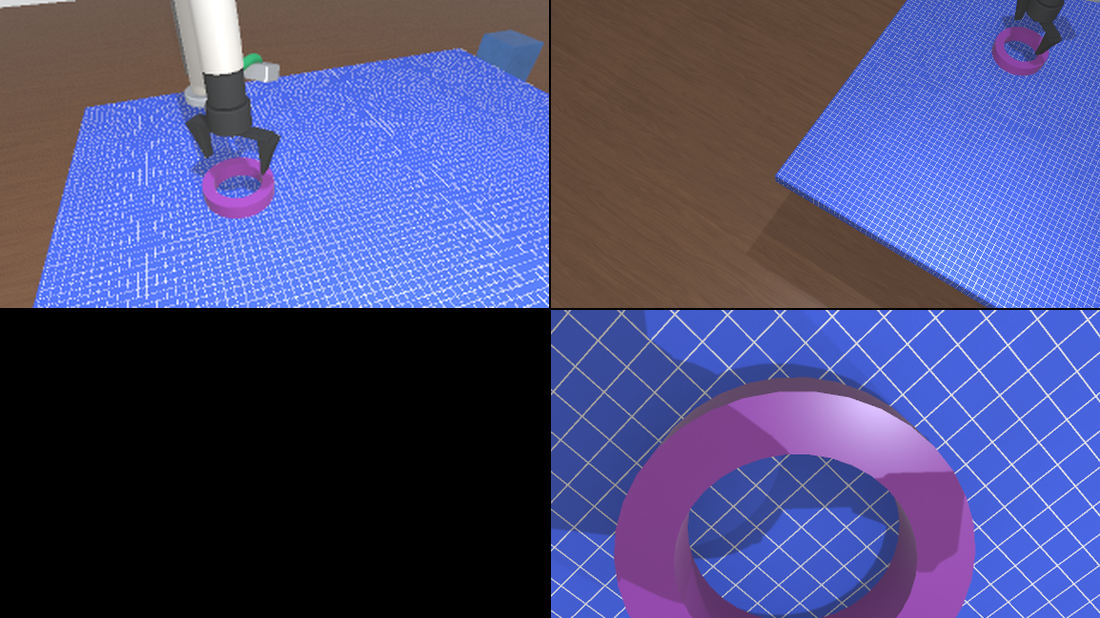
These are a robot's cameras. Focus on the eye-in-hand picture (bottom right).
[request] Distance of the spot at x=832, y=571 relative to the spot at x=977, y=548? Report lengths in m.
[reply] 0.054
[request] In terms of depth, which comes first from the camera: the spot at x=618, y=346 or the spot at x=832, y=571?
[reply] spot at x=618, y=346
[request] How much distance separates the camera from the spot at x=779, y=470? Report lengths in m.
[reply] 0.166
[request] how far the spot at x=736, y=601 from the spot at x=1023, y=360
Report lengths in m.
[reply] 0.131
